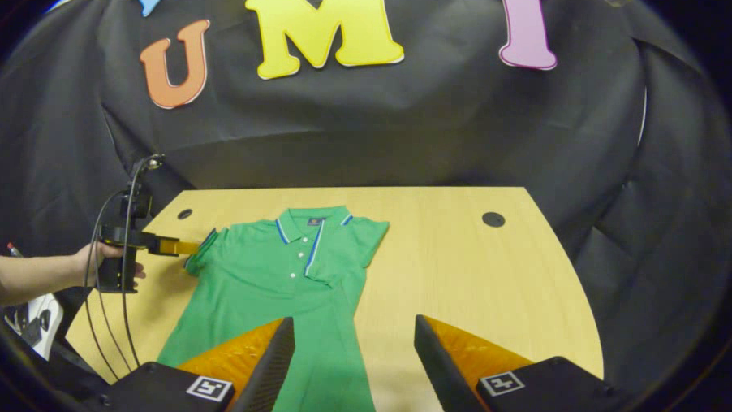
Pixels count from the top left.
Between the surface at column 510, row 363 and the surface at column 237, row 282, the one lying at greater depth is the surface at column 237, row 282.
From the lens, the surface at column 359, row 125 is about 583 mm away.
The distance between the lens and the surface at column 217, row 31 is 438 mm.
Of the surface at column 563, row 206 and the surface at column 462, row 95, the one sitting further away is the surface at column 563, row 206.
